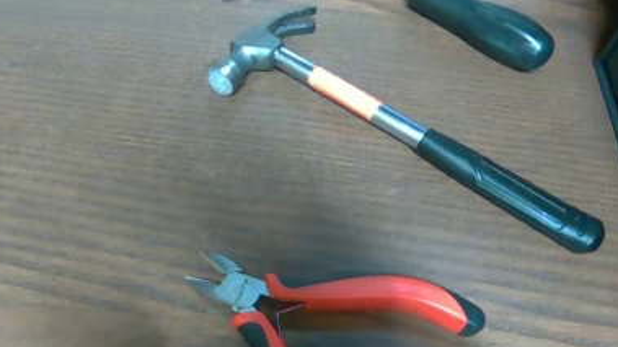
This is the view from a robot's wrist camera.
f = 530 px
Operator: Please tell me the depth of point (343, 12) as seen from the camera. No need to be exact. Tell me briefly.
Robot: The distance between the lens and point (343, 12) is 29 centimetres.
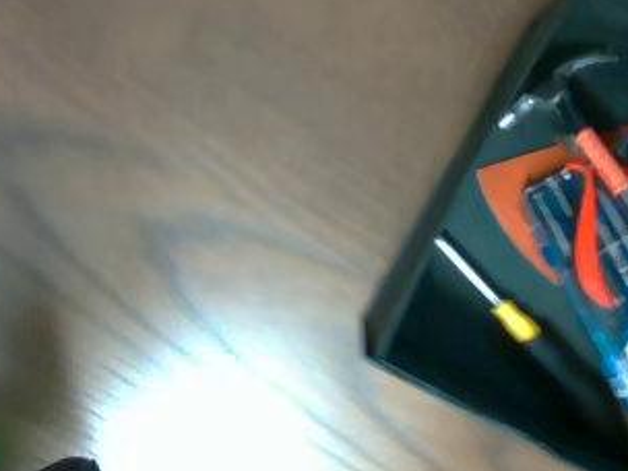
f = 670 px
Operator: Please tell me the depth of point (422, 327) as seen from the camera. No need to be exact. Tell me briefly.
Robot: The distance between the lens and point (422, 327) is 35 centimetres.
